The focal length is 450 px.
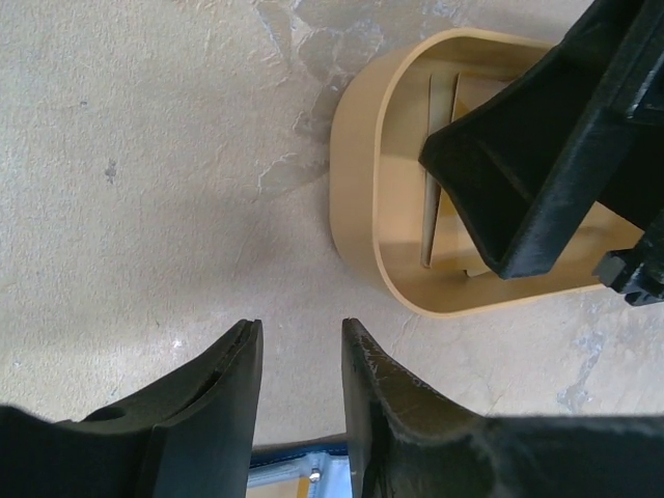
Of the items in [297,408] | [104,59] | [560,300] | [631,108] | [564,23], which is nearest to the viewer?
[631,108]

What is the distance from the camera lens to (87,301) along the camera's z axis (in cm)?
15.2

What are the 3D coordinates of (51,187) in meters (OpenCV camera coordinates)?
(-0.090, -0.020, 0.141)

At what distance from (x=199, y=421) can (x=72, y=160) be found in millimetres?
110

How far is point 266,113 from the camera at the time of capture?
0.17 m

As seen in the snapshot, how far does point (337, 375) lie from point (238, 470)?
0.10 meters

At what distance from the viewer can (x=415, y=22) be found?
0.19m

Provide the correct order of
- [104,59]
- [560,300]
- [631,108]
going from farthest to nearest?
1. [560,300]
2. [104,59]
3. [631,108]

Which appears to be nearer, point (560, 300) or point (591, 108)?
point (591, 108)

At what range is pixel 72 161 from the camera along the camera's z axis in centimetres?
14.2

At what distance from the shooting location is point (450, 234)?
0.21 metres

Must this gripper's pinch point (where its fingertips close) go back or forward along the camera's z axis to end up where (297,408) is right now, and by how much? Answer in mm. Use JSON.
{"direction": "forward", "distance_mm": 51}

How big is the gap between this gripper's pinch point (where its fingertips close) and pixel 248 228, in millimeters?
48

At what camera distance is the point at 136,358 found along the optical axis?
0.536 ft

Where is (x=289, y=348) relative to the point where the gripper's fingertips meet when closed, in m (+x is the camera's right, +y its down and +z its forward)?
(-0.008, 0.016, 0.043)

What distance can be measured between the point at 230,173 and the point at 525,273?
107 mm

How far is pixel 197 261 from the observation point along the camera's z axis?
0.546 ft

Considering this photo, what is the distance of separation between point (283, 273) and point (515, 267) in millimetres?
90

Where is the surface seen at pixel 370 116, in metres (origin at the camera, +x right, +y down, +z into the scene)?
(0.012, -0.042, 0.142)

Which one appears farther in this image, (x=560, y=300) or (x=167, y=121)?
(x=560, y=300)

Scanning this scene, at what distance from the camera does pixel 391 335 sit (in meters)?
0.21

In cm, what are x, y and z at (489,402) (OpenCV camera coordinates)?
(9.0, 8.8, 25.6)

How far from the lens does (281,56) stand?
16.5cm

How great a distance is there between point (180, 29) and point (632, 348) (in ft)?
1.11

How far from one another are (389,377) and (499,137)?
9.6 centimetres

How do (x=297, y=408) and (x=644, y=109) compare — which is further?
(x=297, y=408)

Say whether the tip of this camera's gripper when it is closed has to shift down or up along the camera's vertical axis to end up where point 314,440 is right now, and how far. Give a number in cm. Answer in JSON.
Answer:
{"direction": "down", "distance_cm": 6.3}
